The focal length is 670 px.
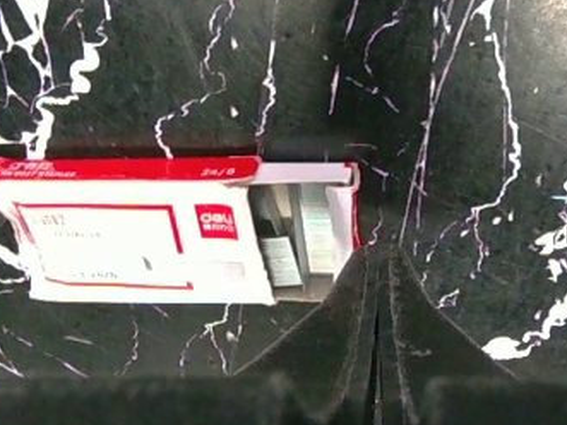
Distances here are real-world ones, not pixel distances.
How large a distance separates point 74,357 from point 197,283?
7.0 centimetres

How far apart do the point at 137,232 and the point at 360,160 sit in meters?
0.057

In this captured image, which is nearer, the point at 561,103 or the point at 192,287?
the point at 561,103

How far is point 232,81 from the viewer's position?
0.156 m

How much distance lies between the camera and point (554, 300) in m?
0.174

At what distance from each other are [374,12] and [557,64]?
0.134ft

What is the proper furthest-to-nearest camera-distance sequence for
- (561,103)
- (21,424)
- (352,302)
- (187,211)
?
(187,211) > (561,103) > (352,302) > (21,424)

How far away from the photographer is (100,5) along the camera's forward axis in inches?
5.95

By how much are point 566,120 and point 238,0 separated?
0.251ft

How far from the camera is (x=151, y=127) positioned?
0.168 m

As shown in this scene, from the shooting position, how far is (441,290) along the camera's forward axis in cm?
18.0

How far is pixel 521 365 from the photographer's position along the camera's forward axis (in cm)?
19.1

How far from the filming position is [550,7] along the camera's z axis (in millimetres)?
129

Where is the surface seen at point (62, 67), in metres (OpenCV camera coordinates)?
(-0.050, -0.034, 0.163)

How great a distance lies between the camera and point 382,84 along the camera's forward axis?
5.81 inches

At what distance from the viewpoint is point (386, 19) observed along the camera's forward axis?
0.455 ft

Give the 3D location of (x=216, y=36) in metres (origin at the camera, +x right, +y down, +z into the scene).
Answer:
(-0.014, -0.039, 0.150)

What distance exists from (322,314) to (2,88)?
0.353 feet

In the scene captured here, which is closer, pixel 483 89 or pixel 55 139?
pixel 483 89

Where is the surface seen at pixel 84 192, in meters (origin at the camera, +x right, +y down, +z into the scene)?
(-0.047, -0.005, 0.169)

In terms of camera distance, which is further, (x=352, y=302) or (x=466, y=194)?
(x=466, y=194)

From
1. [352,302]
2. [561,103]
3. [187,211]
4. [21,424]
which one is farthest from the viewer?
[187,211]

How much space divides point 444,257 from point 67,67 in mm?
103
